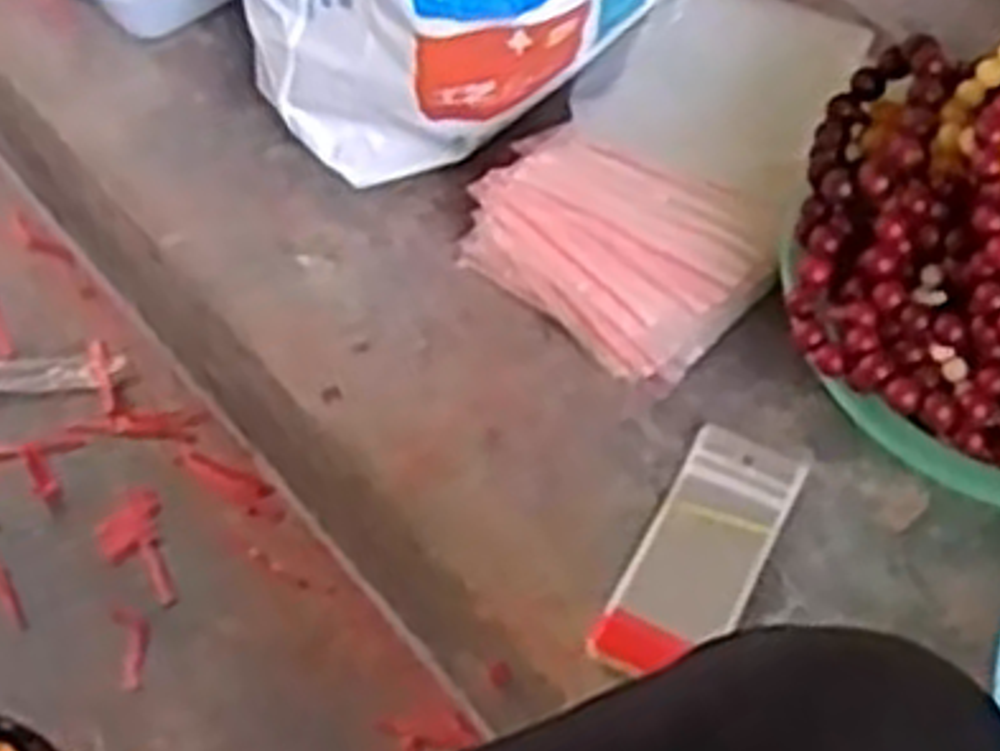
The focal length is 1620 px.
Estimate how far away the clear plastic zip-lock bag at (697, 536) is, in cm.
71.9
